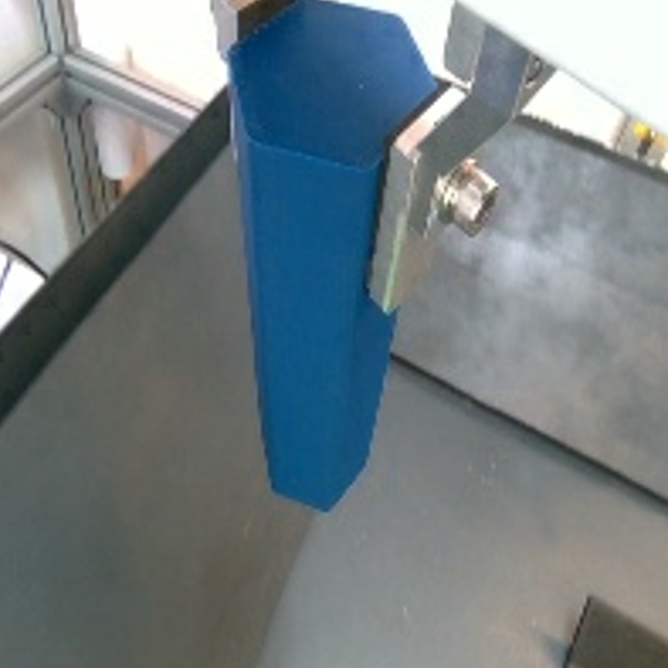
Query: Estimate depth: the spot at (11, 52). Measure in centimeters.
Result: 70.4 cm
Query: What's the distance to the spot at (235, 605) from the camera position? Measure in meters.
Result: 0.359 m
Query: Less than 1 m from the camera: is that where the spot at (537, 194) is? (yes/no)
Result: Yes
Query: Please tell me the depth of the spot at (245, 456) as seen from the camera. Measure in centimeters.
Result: 38.1 cm
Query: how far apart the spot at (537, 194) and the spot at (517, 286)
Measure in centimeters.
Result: 6.6 cm
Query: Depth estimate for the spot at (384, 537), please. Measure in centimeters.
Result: 44.1 cm
